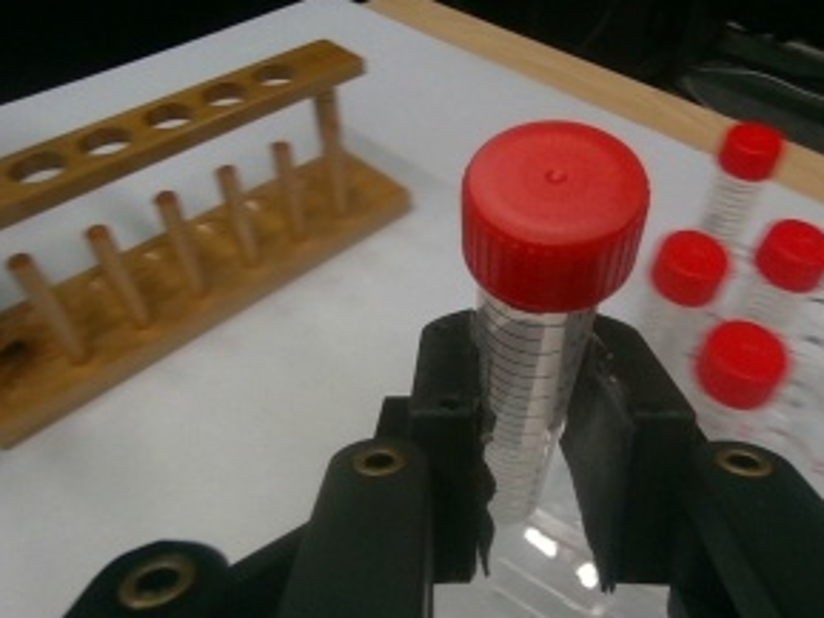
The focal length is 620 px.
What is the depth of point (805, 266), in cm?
16.9
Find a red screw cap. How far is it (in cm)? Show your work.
Position in the image: (554, 189)
Edge pixels: (555, 123), (555, 309)
Size in pixels = 309 - 123 = 186 px
Actual size ≈ 1.7 cm
Depth = focal length * actual size / size in pixels = 620 * 1.7 / 186 = 5.7 cm
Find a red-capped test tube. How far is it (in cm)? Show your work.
Position in the image: (751, 146)
Edge pixels: (719, 172), (760, 192)
Size in pixels = sqrt((760 - 719)^2 + (192 - 172)^2) = 46 px
Actual size ≈ 1.6 cm
Depth = focal length * actual size / size in pixels = 620 * 1.6 / 46 = 21.6 cm
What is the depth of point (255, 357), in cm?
30.2
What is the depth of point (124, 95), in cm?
47.0
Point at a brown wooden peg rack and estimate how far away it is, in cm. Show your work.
Position in the image: (35, 357)
Edge pixels: (92, 123), (177, 347)
Size in pixels = sqrt((177 - 92)^2 + (347 - 123)^2) = 240 px
Actual size ≈ 10.7 cm
Depth = focal length * actual size / size in pixels = 620 * 10.7 / 240 = 27.6 cm
